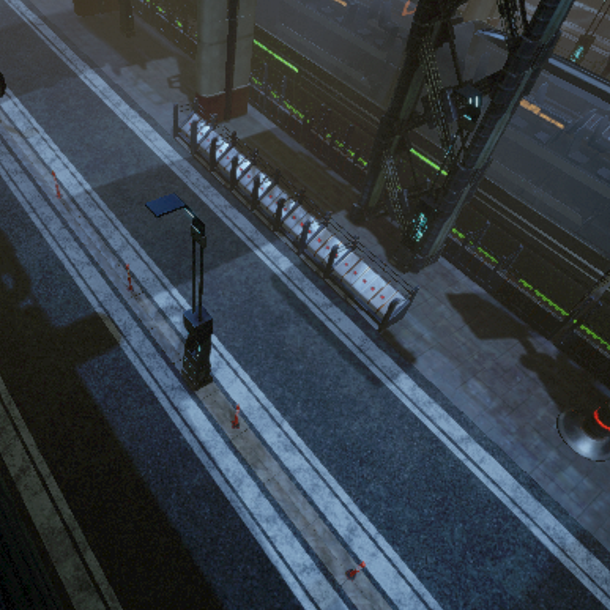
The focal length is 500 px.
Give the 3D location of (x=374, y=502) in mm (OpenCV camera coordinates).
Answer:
(1452, 4350, 11090)

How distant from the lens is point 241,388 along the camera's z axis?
12285mm

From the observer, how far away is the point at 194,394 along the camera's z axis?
11931 mm

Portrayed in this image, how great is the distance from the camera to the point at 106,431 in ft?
35.6

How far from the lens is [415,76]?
1381 cm

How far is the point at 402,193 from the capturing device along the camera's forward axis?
1518 centimetres

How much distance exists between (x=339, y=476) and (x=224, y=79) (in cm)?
1456

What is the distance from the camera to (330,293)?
49.0ft

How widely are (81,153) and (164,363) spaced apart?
938 centimetres

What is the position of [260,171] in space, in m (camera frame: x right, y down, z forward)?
(-1.58, -4.39, 16.97)

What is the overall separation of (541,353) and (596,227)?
4789 mm

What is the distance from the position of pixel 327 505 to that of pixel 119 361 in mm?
6038

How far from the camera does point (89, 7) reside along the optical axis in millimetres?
23563

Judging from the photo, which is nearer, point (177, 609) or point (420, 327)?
point (177, 609)

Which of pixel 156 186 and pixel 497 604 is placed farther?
pixel 156 186

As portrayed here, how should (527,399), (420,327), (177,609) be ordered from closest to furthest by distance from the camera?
(177,609)
(527,399)
(420,327)

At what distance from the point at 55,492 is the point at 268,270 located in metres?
8.33

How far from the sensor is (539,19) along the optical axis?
1094 centimetres

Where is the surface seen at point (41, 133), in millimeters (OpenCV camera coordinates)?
(-9579, -6182, 17552)

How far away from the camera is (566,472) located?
1256 cm

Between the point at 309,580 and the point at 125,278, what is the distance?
9091 millimetres

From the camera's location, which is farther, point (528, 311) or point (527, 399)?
point (528, 311)

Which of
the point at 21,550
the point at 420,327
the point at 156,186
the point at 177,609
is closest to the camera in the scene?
the point at 21,550
